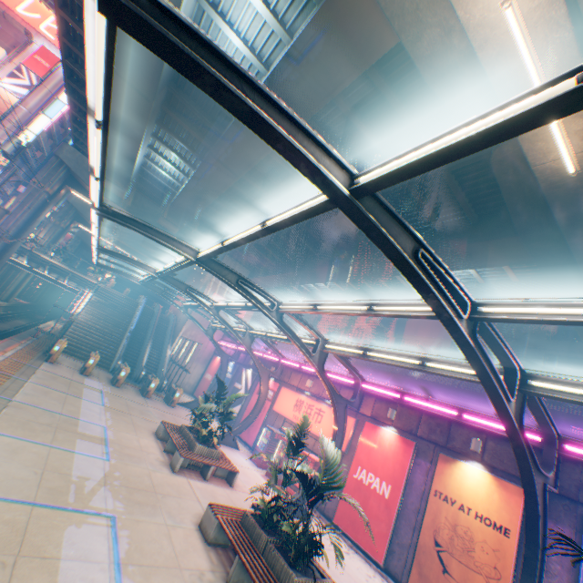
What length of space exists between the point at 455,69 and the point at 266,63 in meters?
7.86

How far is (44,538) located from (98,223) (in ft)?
29.3

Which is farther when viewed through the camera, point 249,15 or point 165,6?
point 249,15

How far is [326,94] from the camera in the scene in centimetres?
1041

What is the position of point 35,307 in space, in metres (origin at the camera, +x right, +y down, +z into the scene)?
(-45.09, 2.81, 51.44)

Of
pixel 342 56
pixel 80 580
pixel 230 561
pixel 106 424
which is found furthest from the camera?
pixel 106 424

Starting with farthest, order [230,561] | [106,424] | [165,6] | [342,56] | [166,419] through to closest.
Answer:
[166,419], [106,424], [342,56], [230,561], [165,6]

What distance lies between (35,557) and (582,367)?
119 ft

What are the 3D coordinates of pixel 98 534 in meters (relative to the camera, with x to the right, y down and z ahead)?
(-3.99, 5.03, 6.04)

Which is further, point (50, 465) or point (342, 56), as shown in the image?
point (342, 56)

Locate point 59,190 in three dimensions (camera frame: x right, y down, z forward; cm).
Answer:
(-2113, -917, 2656)

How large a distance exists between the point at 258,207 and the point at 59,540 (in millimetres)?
20425

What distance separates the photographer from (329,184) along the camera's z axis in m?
3.77

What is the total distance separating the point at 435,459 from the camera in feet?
35.6

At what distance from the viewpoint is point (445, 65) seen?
7.50 metres

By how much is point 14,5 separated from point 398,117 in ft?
205

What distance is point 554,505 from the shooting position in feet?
26.9

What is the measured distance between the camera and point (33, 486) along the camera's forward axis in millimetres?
6504

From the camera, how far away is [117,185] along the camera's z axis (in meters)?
25.8

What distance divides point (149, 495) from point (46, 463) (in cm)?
281

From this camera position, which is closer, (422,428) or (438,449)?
(438,449)

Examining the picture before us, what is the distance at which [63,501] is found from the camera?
6496mm

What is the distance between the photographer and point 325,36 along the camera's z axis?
884cm
